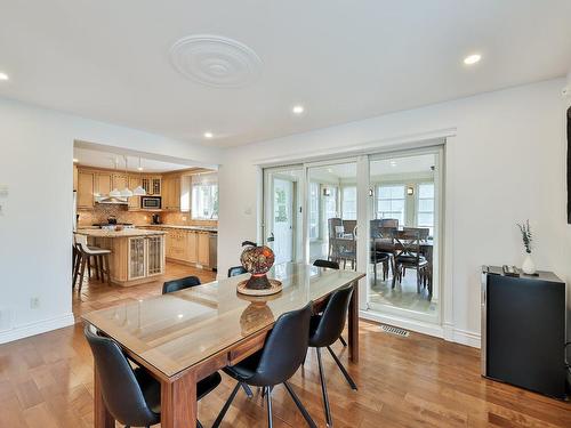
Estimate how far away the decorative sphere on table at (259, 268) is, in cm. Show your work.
Endpoints: (254, 243), (254, 290)
Real size: about 33.9 cm
Apparent size = 290 - 243 = 47 px
Focal length: about 270 px
Depth = focal length * real size / apparent size = 270 * 33.9 / 47 = 194.7 cm
